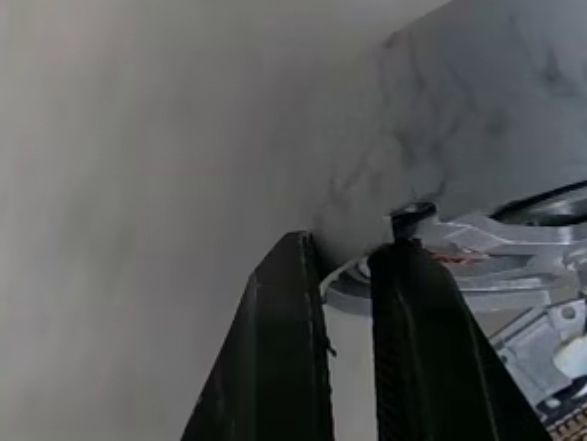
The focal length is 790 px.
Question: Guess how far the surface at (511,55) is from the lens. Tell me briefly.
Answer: 7.1 cm from the camera.

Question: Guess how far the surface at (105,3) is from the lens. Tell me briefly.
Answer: 14.0 cm from the camera.

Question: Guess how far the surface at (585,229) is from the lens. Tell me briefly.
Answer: 10.4 cm from the camera.

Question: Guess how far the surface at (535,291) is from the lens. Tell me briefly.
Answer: 13.4 cm from the camera.

